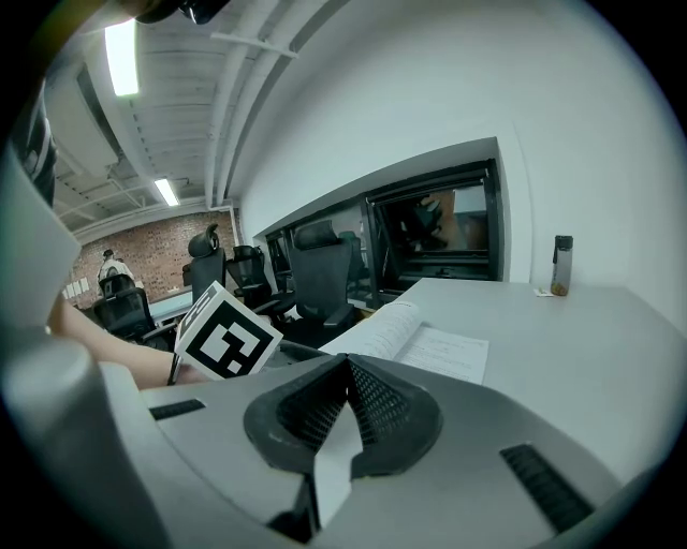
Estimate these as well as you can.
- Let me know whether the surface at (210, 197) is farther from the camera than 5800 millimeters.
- No
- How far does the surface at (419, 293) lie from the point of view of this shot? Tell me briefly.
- The depth is 604 millimeters.
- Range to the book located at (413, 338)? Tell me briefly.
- Maybe 330 millimeters.
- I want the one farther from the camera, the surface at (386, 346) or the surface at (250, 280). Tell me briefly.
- That would be the surface at (250, 280).
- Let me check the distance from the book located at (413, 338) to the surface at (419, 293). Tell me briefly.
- Somewhere around 316 millimeters.
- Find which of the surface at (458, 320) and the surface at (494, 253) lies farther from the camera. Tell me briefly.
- The surface at (494, 253) is the farther one.
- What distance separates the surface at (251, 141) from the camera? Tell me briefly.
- Its depth is about 1676 millimeters.
